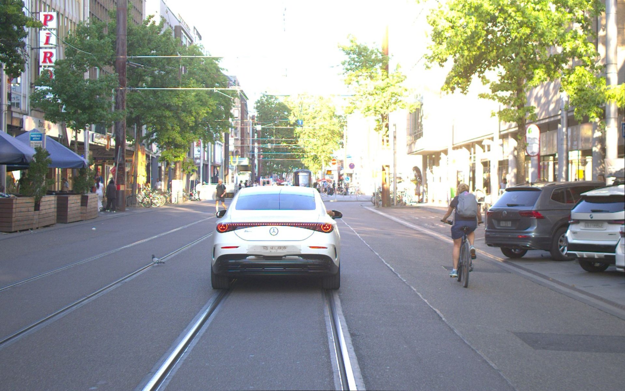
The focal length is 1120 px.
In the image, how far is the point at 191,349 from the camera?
10299 millimetres

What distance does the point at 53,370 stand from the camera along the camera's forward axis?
910 centimetres

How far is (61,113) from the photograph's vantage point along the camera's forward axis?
46.6 m

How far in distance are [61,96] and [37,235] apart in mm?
26025

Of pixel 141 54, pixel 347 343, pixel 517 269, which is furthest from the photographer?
pixel 141 54

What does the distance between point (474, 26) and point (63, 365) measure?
823 inches

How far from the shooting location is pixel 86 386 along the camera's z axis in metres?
8.37

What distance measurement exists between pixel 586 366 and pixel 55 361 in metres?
4.61

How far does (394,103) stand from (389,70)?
97.6 inches

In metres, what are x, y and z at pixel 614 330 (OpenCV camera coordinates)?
(3.40, 1.54, 12.46)

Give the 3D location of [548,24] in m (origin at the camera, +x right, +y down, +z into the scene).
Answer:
(5.87, -4.07, 27.46)

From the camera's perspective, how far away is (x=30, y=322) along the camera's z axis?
482 inches

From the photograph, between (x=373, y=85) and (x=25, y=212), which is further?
(x=373, y=85)

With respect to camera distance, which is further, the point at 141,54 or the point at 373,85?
the point at 373,85

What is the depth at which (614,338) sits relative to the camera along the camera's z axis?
11.8 m

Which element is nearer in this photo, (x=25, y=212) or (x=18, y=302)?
(x=18, y=302)

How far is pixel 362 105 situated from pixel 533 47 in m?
46.3

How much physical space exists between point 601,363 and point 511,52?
19734 mm

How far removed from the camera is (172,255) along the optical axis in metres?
23.3

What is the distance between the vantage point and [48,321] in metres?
12.3

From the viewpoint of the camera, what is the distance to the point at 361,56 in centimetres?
7545

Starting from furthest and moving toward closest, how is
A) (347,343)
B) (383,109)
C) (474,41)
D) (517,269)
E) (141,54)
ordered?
(383,109), (141,54), (474,41), (517,269), (347,343)

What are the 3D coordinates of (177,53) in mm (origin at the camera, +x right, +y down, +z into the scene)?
(-7132, -7351, 59721)
